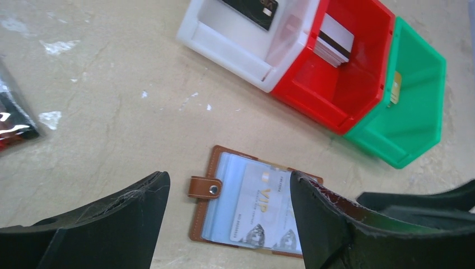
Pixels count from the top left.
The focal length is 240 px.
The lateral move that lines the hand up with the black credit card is 40 mm to the right.
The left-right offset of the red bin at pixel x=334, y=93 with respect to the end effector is 147 mm to the right.
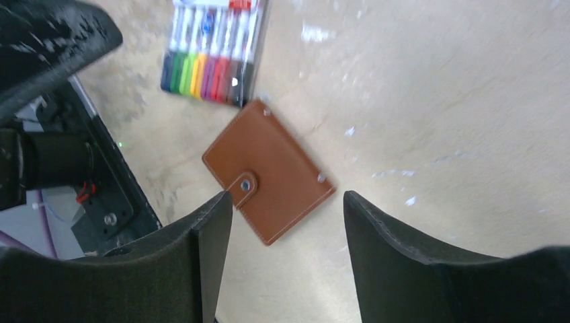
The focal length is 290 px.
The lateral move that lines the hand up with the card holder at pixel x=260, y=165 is 24 mm to the left.
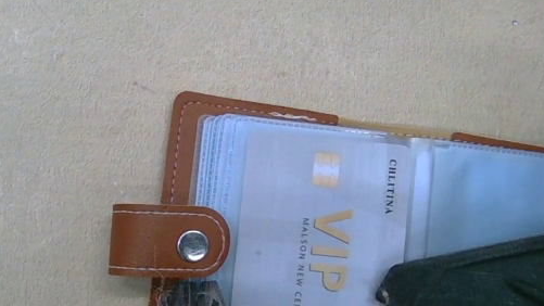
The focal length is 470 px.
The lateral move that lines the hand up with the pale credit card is 41 mm to the right.
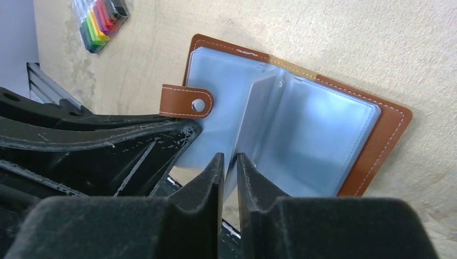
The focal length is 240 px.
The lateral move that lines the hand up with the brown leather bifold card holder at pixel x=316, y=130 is 57 mm to the right.
